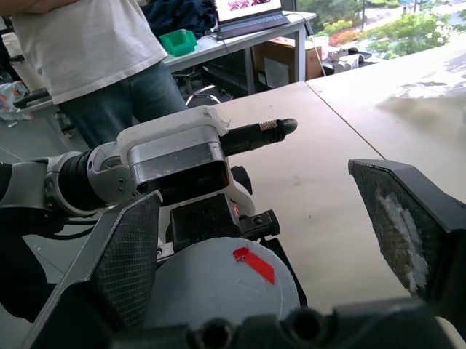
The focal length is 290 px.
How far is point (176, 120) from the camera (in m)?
0.129
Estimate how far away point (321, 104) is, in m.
0.535
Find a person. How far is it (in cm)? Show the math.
Location: (95, 43)
Edges: (46, 81), (148, 22)
Apparent size = sqrt((148 - 46)**2 + (81 - 22)**2) = 118 px
Physical size ~ 39.4 cm
Distance = focal length * physical size / apparent size = 290 * 39.4 / 118 = 96.8 cm
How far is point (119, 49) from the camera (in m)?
0.918
